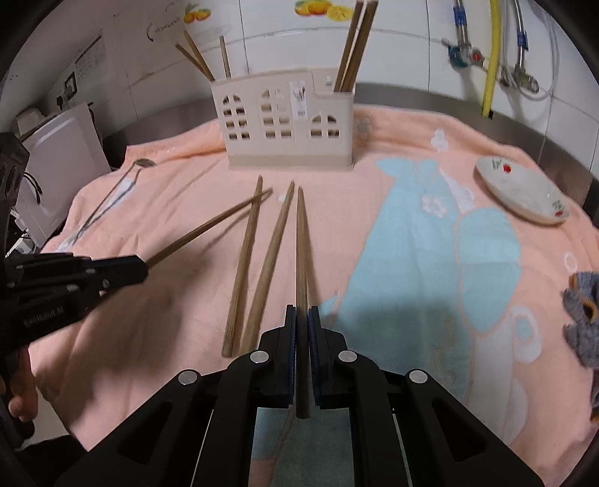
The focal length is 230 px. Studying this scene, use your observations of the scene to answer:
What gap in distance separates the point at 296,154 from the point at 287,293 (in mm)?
204

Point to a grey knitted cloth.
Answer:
(584, 318)

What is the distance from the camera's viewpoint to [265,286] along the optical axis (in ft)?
0.547

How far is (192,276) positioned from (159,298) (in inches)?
1.41

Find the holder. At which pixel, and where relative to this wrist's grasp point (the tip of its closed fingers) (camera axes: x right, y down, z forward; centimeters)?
(289, 127), offset (-1.3, -19.8, 13.3)

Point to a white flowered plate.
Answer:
(524, 191)

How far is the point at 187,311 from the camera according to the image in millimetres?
157

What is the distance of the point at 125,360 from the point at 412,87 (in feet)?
1.724

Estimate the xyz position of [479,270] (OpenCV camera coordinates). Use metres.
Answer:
(0.158, 0.014, 0.156)

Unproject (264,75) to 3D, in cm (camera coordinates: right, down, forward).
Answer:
(-4.2, -21.4, 21.3)

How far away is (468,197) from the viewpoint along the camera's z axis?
23.8 centimetres

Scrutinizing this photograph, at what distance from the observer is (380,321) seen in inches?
5.53

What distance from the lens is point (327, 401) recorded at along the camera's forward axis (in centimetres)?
6.6

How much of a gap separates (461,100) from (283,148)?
1.111ft

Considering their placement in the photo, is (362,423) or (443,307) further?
(443,307)

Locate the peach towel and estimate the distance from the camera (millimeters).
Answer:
(374, 180), 273 millimeters

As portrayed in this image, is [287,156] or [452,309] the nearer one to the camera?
[452,309]

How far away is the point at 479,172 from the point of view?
0.239 metres

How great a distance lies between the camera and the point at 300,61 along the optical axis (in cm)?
29.9

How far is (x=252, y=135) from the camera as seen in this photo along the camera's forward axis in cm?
28.2

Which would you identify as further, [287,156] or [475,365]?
[287,156]
